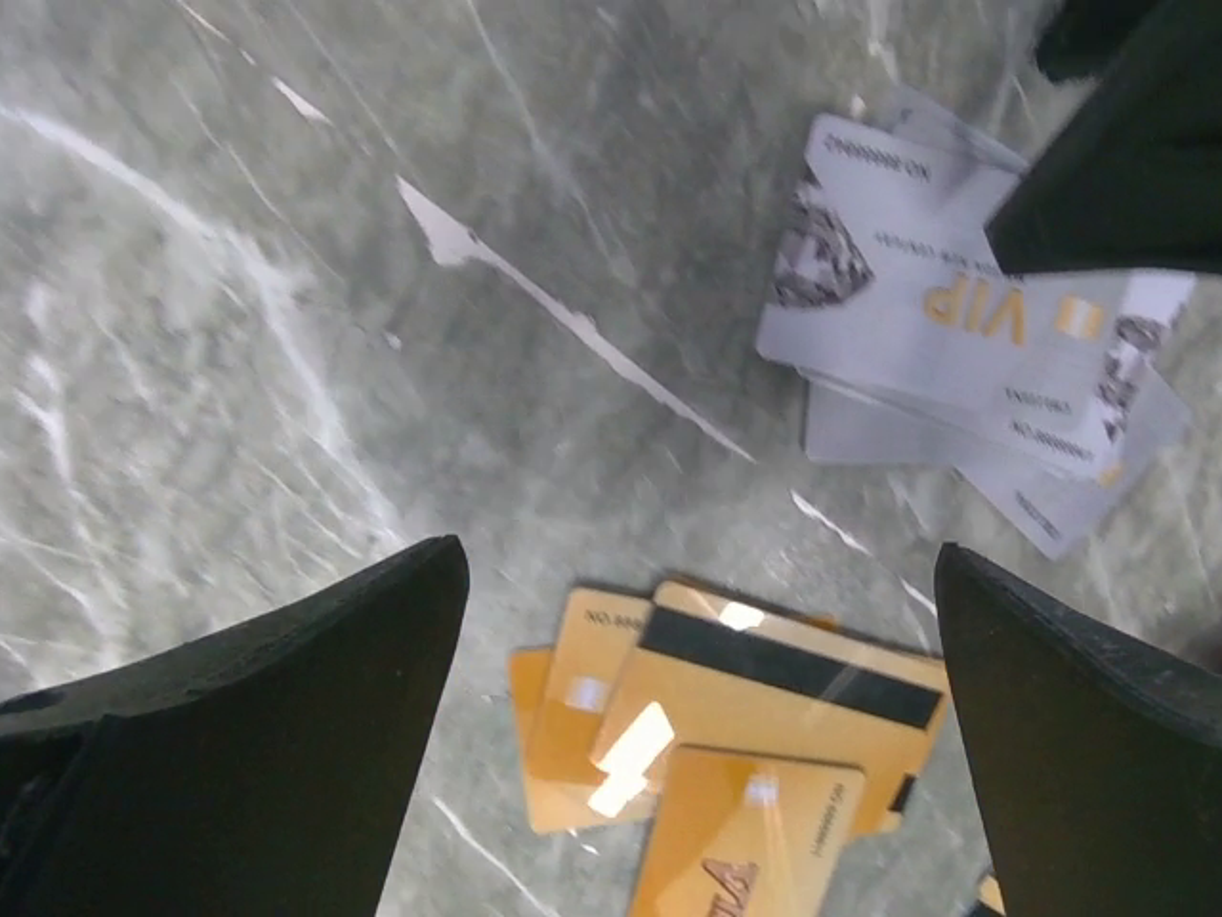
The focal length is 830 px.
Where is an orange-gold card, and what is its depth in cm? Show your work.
Position in the image: (747, 839)
Edges: (653, 830), (838, 854)
Size in the image = √((838 − 653)² + (854 − 830)²) = 187 px
True size ≈ 5.4 cm
Depth = focal length × true size ÷ size in the image = 830 × 5.4 ÷ 187 = 24.0 cm
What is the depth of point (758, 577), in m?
0.213
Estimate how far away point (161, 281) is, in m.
0.174
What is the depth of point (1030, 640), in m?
0.103
